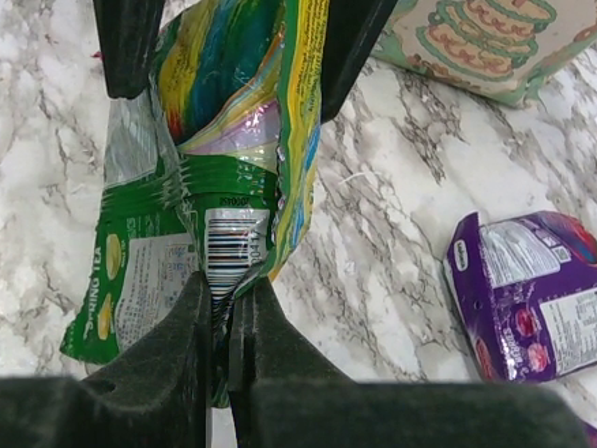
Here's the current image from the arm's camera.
Q: Compute the depth of point (301, 342) in camera coordinates. Answer in millimeters.
A: The depth is 95 mm.
Q: Which object lies further away from the lens, point (394, 202) or point (71, 289)?
A: It's point (394, 202).
Q: What is the Euclidean distance between point (301, 342) and point (71, 289)? Answer in millimeters.
A: I get 298 mm.
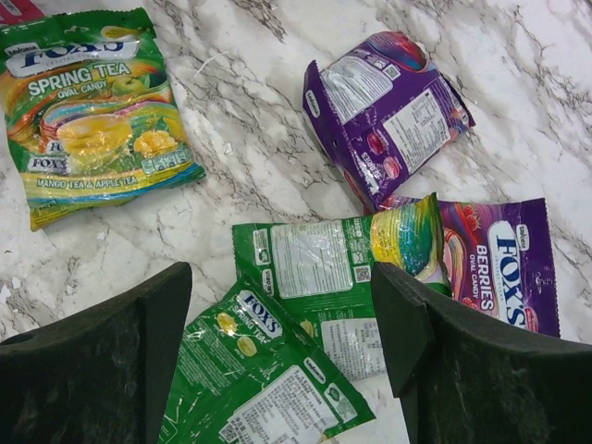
Q: Compute the depth of point (351, 228) in camera coordinates. Answer in millimeters.
A: The depth is 274 mm.
Q: Which object lies further away from the lens, point (419, 371) or point (219, 323)?
A: It's point (219, 323).
Q: What is the Euclidean distance between point (419, 371) and point (205, 123)? Answer in millimeters.
A: I get 274 mm.
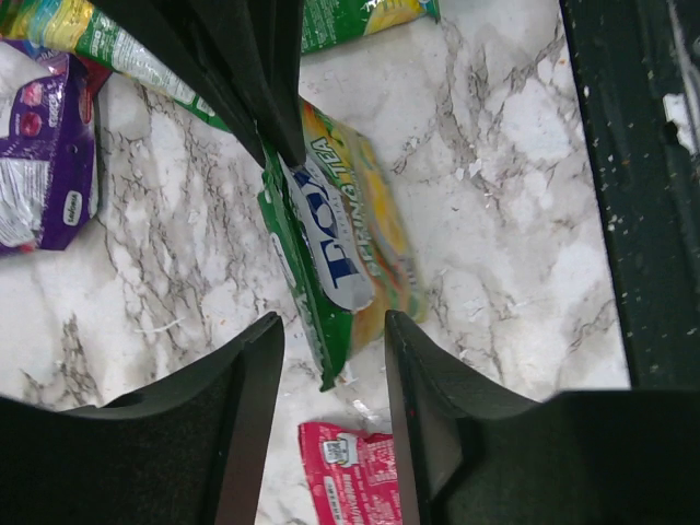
Q: Compute the depth of point (193, 212) in camera coordinates. Answer in millimeters.
A: The depth is 310 mm.
Q: Which object lies further away from the lens, point (139, 405) or point (403, 170)?
A: It's point (403, 170).
Q: What is the Euclidean distance between point (396, 150) and point (403, 170)? Answer in millimeters.
A: I get 15 mm.
